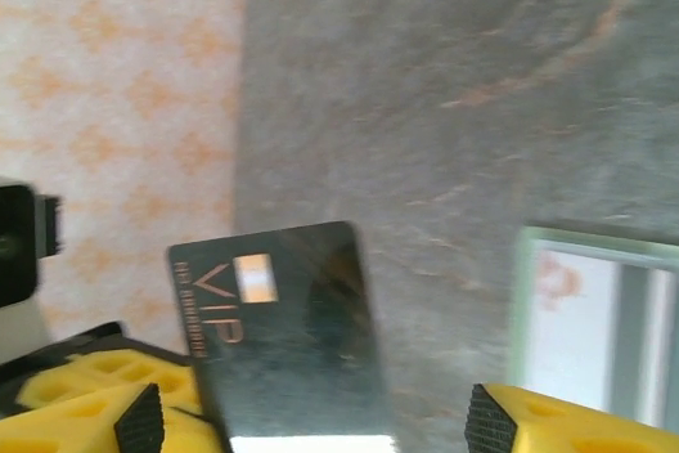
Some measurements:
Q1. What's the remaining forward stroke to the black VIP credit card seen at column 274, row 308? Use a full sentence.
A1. Looking down the gripper's axis, the fingertips are behind the black VIP credit card seen at column 274, row 308 by 0.028 m.

